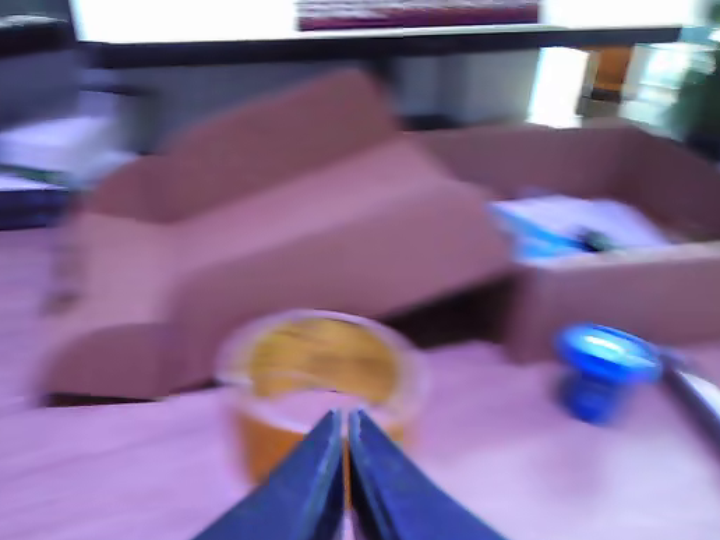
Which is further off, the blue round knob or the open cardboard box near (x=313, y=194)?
The open cardboard box
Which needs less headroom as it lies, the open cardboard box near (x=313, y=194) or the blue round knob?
The blue round knob
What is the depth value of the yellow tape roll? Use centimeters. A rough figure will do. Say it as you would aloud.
Thirty-three centimetres
